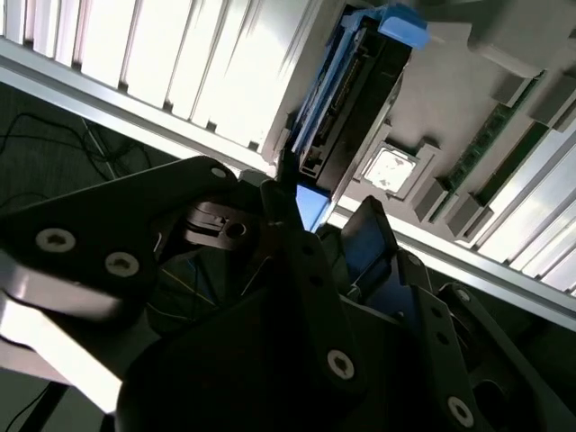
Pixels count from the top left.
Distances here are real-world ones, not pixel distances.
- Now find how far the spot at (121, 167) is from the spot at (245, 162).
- That's roughly 104.5 cm.
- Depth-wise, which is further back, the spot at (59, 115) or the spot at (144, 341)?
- The spot at (59, 115), I'd say.
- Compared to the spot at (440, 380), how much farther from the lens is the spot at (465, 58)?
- That's about 19.0 cm.
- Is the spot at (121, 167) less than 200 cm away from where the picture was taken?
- Yes.
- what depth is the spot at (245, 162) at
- The spot at (245, 162) sits about 32.3 cm away.
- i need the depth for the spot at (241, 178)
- Depth: 12.0 cm.
